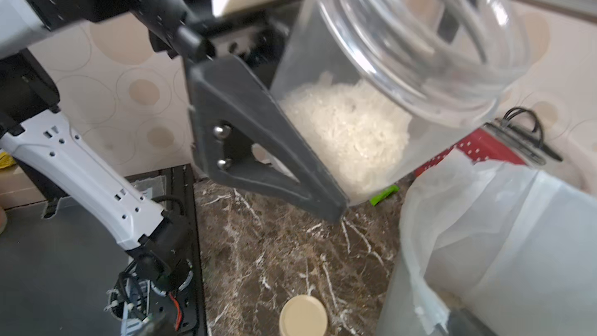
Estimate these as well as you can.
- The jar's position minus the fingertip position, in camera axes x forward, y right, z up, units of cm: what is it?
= [-1.6, 2.7, 8.2]
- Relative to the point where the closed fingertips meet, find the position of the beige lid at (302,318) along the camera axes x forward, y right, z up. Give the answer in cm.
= [37.4, -1.5, -18.7]
